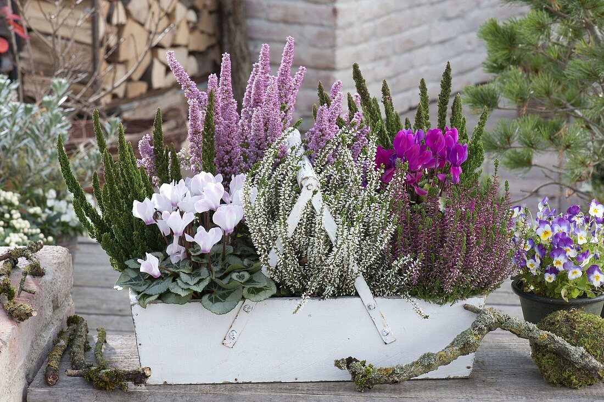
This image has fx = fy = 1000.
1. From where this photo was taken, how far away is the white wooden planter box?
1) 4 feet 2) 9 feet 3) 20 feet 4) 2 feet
1) 4 feet
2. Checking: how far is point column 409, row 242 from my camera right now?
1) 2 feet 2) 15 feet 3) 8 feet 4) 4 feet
4) 4 feet
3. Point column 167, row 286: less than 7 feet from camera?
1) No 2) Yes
2) Yes
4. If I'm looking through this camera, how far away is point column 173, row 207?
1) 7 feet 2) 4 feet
2) 4 feet
